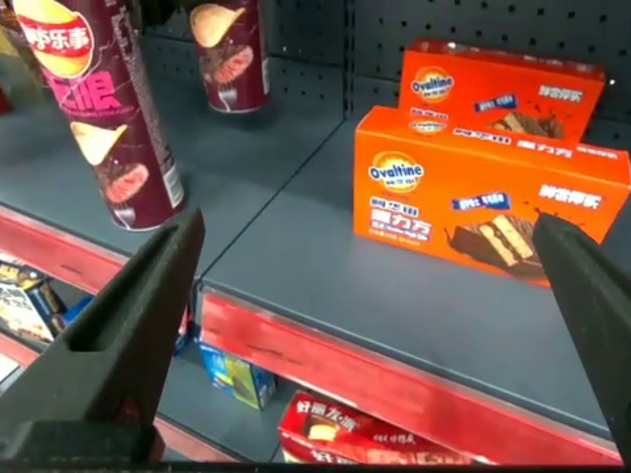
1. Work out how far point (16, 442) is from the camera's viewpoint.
about 0.063 meters
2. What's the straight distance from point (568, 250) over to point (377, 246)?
about 0.259 meters
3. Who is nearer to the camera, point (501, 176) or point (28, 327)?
point (501, 176)
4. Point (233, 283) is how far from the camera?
about 0.336 meters
